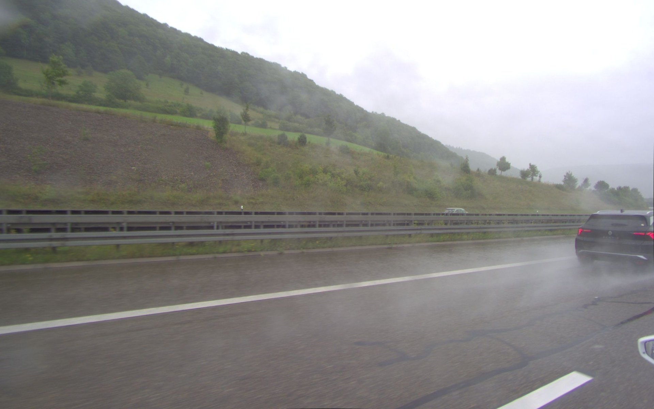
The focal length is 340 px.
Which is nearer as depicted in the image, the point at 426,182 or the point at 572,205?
the point at 572,205

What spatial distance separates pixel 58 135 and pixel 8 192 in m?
13.1

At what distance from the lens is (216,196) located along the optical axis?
107 feet

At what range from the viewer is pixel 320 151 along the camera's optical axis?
2117 inches

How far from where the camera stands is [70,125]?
37818 mm

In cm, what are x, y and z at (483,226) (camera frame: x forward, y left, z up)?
(1663, -762, -93)

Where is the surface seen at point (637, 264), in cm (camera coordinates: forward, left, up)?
(705, -647, -117)

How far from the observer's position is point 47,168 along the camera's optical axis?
2930cm

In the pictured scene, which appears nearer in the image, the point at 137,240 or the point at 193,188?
the point at 137,240

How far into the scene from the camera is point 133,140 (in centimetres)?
3903

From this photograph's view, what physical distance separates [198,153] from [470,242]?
3468 cm

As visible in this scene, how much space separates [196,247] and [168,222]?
105 cm

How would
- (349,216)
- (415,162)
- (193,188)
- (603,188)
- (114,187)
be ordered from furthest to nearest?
(415,162)
(193,188)
(114,187)
(349,216)
(603,188)

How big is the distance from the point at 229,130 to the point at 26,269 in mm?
46246

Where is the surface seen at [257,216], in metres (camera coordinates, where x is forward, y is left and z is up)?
(10.77, 2.31, -0.30)

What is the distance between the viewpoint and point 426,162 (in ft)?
222

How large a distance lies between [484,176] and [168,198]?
66.6m

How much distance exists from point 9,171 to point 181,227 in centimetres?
2768

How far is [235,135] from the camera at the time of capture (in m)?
49.0

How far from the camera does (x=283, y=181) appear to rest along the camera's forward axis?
127 feet

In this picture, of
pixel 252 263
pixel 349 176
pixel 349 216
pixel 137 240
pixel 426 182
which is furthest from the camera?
pixel 426 182

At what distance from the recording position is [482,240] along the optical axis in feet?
54.7

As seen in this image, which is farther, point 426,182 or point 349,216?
point 426,182
